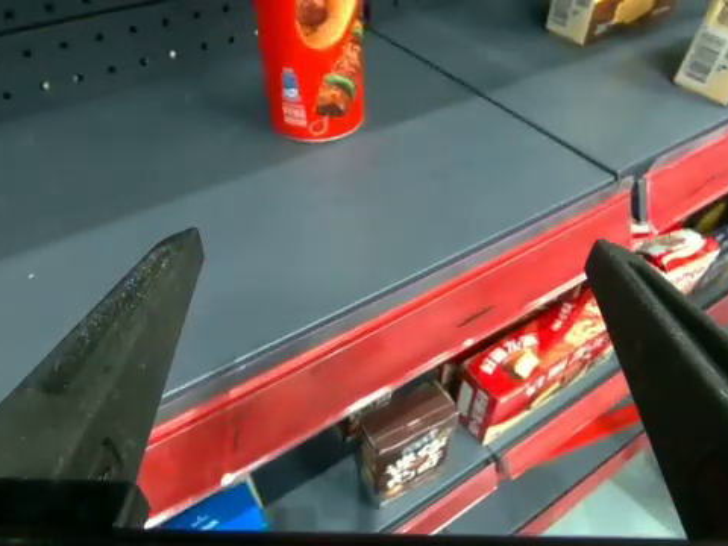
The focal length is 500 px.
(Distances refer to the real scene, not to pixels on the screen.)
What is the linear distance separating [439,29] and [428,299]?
309 millimetres

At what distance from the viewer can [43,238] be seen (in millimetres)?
271

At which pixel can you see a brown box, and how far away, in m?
[405,440], 0.475 m

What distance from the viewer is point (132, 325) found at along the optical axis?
0.09 metres

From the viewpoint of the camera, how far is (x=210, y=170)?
312mm

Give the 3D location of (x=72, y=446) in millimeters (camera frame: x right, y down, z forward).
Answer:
(-42, 25, 70)

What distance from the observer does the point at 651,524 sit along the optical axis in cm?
99.8

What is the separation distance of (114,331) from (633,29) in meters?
0.50

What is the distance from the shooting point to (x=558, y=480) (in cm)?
93.9

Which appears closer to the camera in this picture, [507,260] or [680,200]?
[507,260]

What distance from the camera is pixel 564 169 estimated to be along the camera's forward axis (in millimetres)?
307

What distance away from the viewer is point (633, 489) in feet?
3.41

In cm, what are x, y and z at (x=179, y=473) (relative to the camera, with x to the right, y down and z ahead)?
(-7.8, 8.5, 20.8)

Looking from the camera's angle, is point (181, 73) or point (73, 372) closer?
point (73, 372)

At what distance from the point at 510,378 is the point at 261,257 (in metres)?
0.38

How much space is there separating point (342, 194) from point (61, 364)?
22.2 cm

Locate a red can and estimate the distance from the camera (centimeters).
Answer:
(314, 69), 30.0 centimeters

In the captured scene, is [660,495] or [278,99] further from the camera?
[660,495]

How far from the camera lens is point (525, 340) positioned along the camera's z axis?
0.58m
